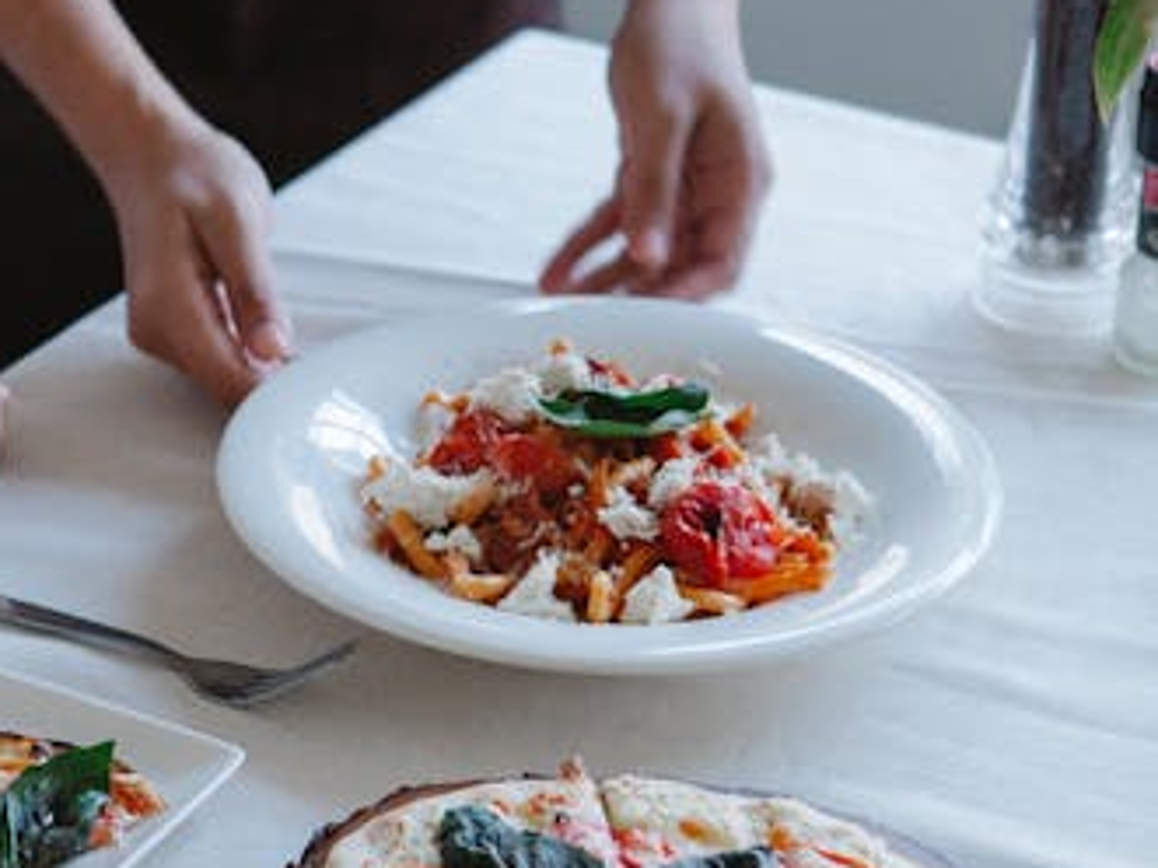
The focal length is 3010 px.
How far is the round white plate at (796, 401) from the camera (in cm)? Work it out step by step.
Edge pixels: (215, 485), (999, 490)
Physical size ≈ 37.3 cm
Size in pixels = √((999 - 215)² + (490 - 485)²) = 784 px
Depth = focal length × physical size / size in pixels = 3010 × 37.3 / 784 = 143.2 cm
